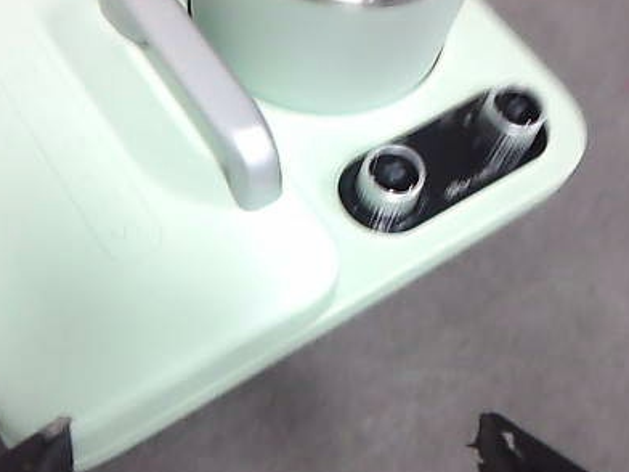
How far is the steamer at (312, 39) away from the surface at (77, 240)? The direct distance between the steamer at (312, 39) and the surface at (77, 240) works out to 146 mm.
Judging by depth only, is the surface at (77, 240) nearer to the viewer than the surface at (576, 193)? Yes.
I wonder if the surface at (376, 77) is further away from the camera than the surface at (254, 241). Yes.
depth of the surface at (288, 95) Along the camera's viewing axis, the surface at (288, 95) is 396 mm out.
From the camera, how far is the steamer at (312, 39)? The steamer at (312, 39) sits 356 mm from the camera.
